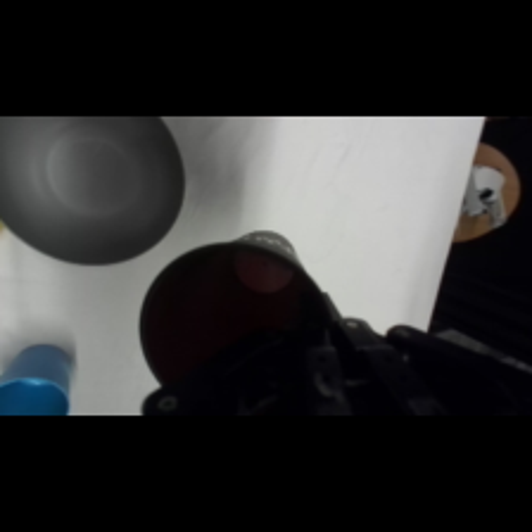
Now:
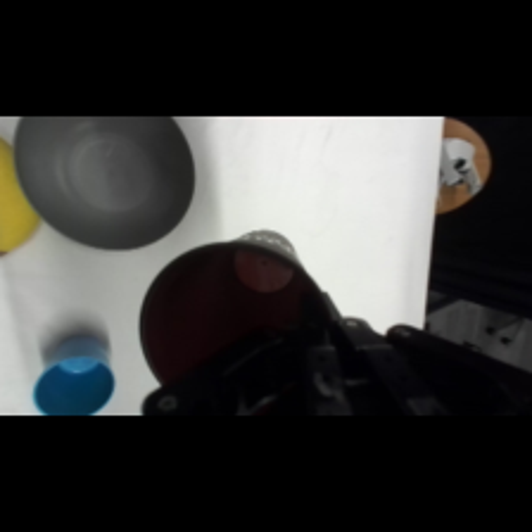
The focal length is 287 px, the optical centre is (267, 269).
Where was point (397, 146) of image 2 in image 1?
[418, 171]
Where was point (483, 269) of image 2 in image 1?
[493, 306]
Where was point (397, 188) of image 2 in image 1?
[412, 217]
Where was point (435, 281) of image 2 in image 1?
[441, 311]
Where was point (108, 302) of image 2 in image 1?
[78, 314]
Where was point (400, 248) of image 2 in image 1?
[406, 279]
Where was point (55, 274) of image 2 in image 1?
[22, 280]
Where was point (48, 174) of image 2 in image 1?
[19, 174]
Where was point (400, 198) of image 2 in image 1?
[413, 227]
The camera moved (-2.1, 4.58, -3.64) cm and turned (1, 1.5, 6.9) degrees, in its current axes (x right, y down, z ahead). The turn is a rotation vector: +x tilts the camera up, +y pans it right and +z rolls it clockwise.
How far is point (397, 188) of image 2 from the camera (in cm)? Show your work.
In image 1: (412, 217)
Lens distortion: small
Corrected for the turn = (412, 217) rotated by (-1, -1.5, -6.9) degrees = (395, 206)
Disparity in y = 206 - 188 = 18 px
Pixels from centre = 206 - 269 = -63 px
Depth = (focal length · move down - pixels from centre · move ahead) / disparity = (287 · 4.58 - (-63) · (-3.64)) / 18 = (1314.46 - 229.32) / 18 = 1085.14 / 18 = 60.3 cm
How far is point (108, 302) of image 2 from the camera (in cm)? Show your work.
In image 1: (78, 314)
Lens distortion: small
Corrected for the turn = (78, 314) rotated by (-1, -1.5, -6.9) degrees = (74, 343)
Disparity in y = 343 - 302 = 41 px
Pixels from centre = 343 - 269 = 74 px
Depth = (focal length · move down - pixels from centre · move ahead) / disparity = (287 · 4.58 - 74 · (-3.64)) / 41 = (1314.46 - (-269.36)) / 41 = 1583.82 / 41 = 38.6 cm
